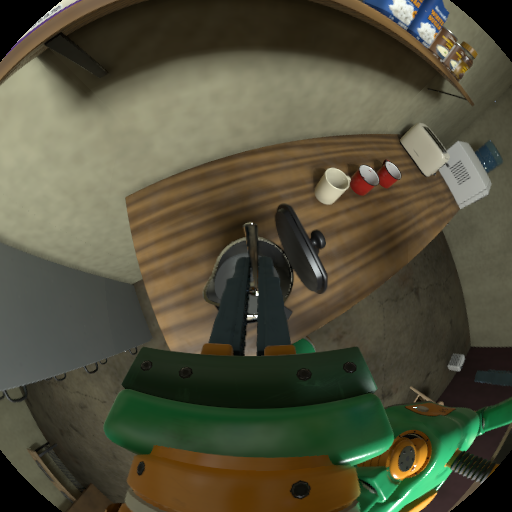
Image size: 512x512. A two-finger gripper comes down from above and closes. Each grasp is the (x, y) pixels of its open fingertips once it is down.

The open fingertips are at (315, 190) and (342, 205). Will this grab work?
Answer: No

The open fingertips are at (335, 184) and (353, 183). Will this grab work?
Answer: Yes

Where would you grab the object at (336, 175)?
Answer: [[321, 174], [345, 192]]

